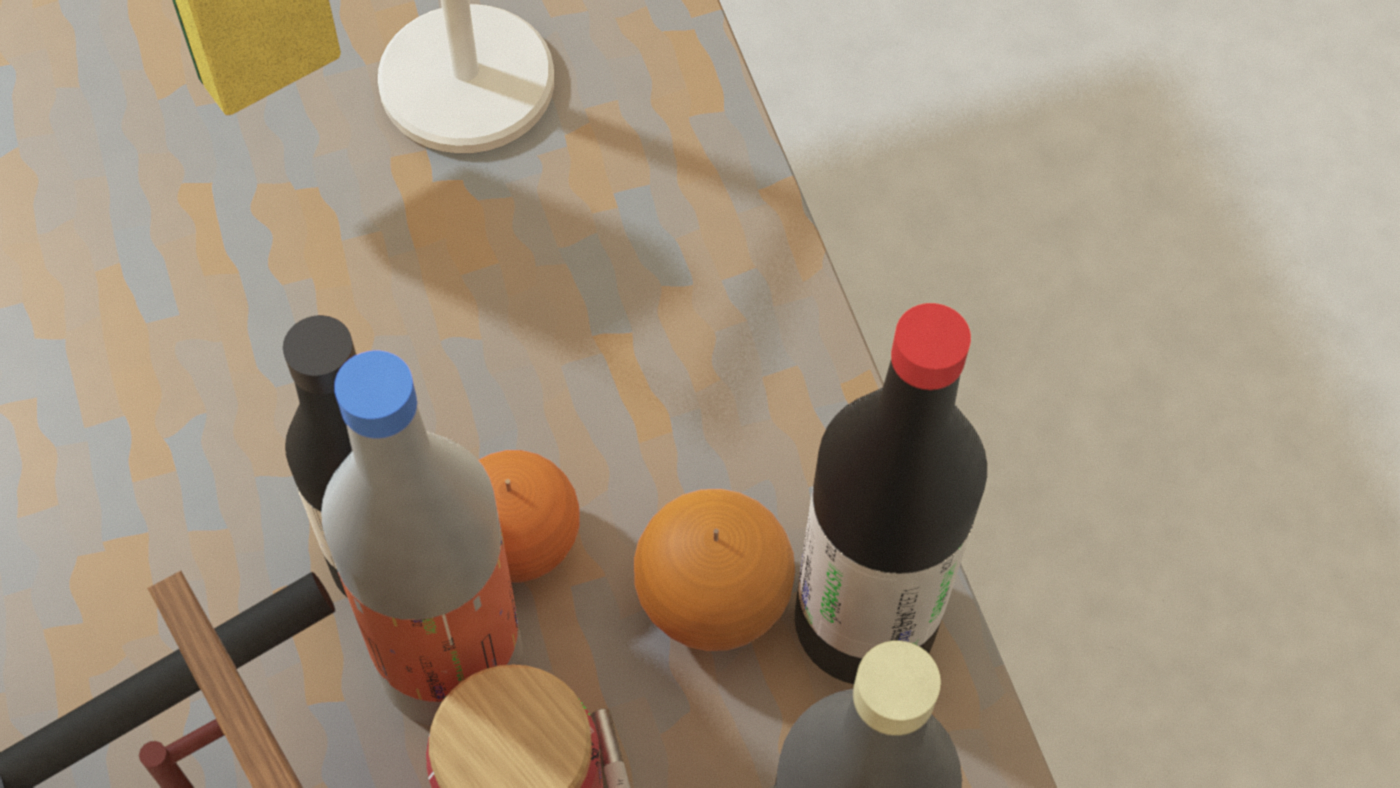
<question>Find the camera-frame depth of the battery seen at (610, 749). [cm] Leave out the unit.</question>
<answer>99.3</answer>
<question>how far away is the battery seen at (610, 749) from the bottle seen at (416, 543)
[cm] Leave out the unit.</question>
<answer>21.5</answer>
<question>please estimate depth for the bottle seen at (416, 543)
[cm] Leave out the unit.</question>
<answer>82.9</answer>
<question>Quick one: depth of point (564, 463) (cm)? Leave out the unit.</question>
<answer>108.0</answer>
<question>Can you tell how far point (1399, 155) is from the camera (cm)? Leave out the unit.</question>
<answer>216.1</answer>
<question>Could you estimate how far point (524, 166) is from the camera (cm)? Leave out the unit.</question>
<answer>117.2</answer>
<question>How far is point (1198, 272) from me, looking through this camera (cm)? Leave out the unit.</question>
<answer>208.6</answer>
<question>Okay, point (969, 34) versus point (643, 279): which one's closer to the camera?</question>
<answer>point (643, 279)</answer>
